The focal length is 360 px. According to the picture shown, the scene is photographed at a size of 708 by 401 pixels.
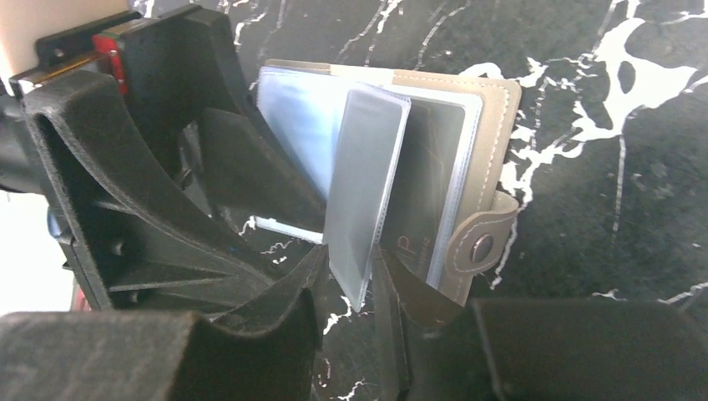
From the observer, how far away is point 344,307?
0.705 feet

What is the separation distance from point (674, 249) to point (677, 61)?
56 mm

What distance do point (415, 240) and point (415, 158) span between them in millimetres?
34

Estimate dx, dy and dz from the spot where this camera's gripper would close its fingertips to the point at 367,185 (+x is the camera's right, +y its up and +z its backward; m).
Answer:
(0.007, 0.027, -0.005)

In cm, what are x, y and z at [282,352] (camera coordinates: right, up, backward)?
(-1.3, -2.6, -6.3)

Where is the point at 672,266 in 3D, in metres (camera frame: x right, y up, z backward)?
(0.098, -0.019, -0.110)

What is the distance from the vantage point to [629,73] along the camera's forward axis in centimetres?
11.2

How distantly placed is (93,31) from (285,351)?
13.1cm

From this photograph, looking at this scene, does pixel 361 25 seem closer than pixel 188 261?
No

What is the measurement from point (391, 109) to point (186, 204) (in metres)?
0.08

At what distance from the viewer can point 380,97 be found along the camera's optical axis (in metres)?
0.15

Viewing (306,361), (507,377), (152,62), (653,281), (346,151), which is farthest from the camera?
(346,151)

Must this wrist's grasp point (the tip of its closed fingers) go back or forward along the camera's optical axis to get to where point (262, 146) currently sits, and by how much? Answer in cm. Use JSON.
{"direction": "forward", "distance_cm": 3.0}

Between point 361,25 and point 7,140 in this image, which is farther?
point 361,25

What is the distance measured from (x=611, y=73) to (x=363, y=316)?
0.520ft

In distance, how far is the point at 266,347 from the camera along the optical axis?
0.05 meters

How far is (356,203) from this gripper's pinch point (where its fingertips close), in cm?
2.4

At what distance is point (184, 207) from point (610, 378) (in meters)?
0.13

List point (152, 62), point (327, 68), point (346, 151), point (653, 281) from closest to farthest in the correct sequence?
point (653, 281) → point (152, 62) → point (346, 151) → point (327, 68)

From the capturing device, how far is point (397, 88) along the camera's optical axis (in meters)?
0.16

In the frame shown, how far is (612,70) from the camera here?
0.376 feet

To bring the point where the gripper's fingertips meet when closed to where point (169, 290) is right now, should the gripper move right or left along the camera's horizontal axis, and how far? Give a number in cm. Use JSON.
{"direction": "left", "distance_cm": 7.8}

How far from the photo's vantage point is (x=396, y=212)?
6.12 inches

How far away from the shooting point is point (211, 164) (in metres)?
0.19

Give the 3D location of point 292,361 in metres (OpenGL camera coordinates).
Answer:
(-0.012, -0.031, -0.072)

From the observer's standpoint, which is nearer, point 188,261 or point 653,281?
point 653,281

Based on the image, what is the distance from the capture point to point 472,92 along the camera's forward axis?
14.3 cm
